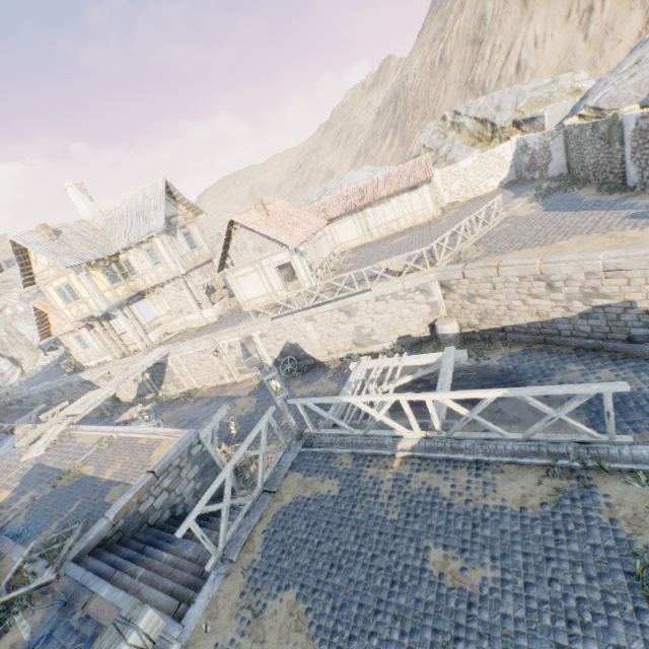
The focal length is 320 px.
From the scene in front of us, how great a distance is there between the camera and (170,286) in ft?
71.4

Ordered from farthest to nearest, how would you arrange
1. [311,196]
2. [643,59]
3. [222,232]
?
[222,232], [311,196], [643,59]

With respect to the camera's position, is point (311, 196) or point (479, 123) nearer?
point (479, 123)

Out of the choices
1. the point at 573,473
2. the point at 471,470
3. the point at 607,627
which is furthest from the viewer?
the point at 471,470

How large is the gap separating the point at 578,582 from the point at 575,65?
51.8m

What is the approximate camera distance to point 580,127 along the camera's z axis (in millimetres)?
17219

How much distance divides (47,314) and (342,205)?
2517 centimetres

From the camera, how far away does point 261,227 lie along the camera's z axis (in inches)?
754

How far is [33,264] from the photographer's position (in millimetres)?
21016

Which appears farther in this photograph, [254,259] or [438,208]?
[438,208]

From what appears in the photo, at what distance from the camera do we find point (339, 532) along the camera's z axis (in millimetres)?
5465

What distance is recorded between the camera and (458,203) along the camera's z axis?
26875 mm

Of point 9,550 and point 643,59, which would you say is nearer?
point 9,550

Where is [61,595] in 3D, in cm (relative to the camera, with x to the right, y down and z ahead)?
(-538, 554, 663)

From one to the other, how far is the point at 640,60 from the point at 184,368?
3215 cm

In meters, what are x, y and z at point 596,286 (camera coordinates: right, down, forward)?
(8.72, -1.22, 10.40)

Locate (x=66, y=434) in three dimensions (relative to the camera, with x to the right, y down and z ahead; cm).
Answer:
(-1149, 490, 1445)

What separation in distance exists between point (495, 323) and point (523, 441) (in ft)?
30.6

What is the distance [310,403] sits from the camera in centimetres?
724

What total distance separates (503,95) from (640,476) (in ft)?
110

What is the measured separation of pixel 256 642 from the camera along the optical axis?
14.8 feet

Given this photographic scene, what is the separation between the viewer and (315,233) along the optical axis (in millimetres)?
22719

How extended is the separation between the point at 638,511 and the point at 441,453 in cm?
259
